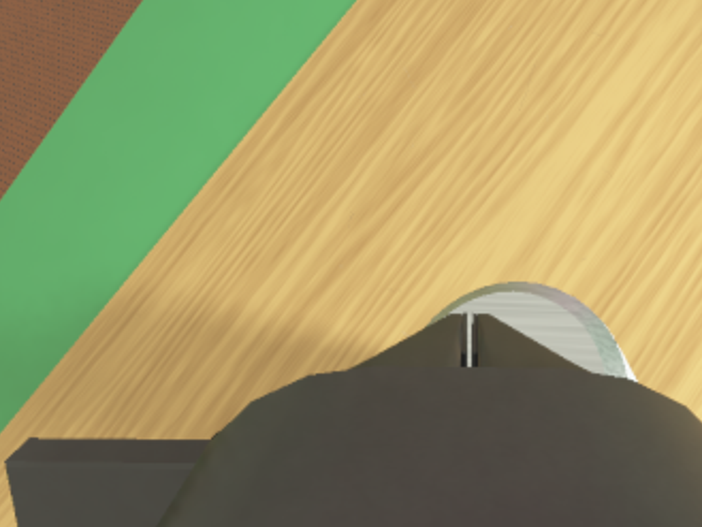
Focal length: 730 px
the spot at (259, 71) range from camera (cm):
43.8
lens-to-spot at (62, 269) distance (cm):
44.5
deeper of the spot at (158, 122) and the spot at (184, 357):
spot at (158, 122)
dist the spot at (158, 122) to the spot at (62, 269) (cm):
10.1
